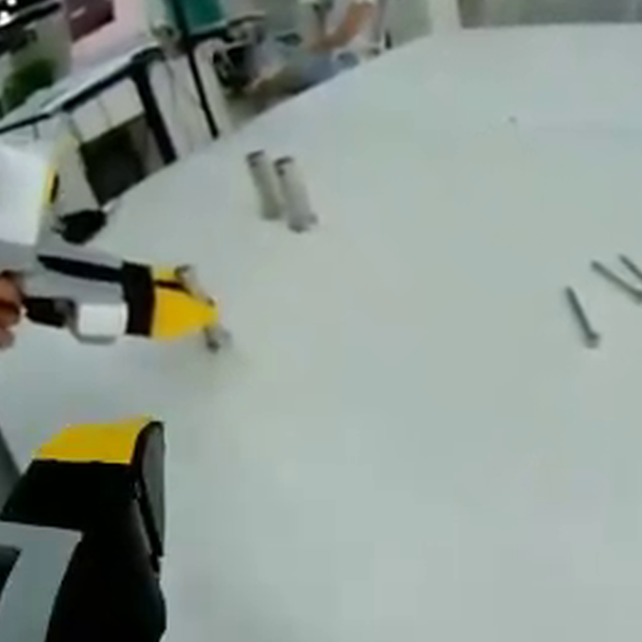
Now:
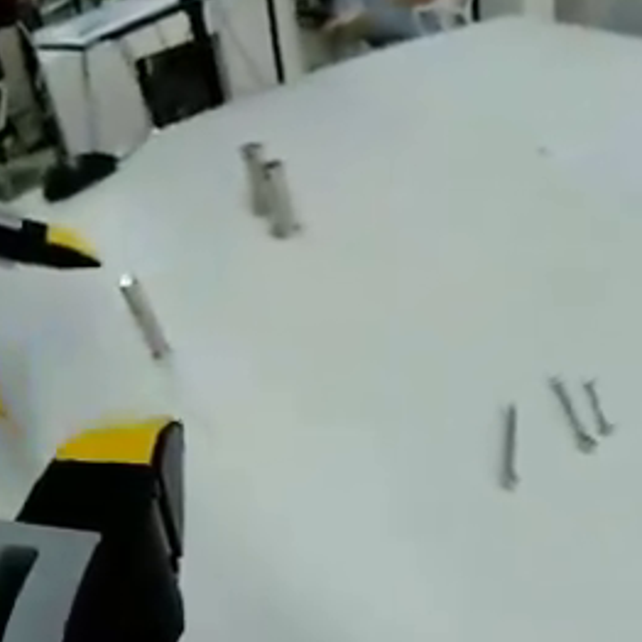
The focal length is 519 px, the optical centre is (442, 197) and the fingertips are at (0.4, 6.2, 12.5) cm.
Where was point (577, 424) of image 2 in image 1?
[627, 286]
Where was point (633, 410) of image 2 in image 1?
out of view
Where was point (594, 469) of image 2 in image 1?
out of view
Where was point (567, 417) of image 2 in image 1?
[616, 284]
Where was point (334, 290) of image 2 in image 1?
[369, 253]
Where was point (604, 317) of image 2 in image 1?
[612, 213]
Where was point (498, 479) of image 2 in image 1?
[579, 339]
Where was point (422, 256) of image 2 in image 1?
[437, 211]
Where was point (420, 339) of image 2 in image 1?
[464, 264]
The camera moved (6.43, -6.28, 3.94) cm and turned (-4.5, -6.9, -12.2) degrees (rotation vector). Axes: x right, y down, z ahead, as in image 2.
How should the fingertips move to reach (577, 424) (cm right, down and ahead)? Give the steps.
Same point in image 1: (627, 286)
Lens distortion: too large to triangulate
Estimated depth ≈ 25.2 cm
Right of the camera ≈ 7.2 cm
Down from the camera ≈ 12.2 cm
From the fingertips = (right, down, depth) − fingertips = (7.2, 12.2, 25.2) − (0.4, 6.2, 12.5) = (6.8, 6.0, 12.7) cm
Between the fingers? no
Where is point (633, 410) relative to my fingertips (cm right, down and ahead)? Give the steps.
Same point in image 1: out of view, so can't triangulate
Estimated depth ≈ 25.6 cm
Right of the camera ≈ 10.6 cm
Down from the camera ≈ 11.8 cm
From the fingertips = (right, down, depth) − fingertips = (10.6, 11.8, 25.6) − (0.4, 6.2, 12.5) = (10.2, 5.6, 13.1) cm
Between the fingers? no
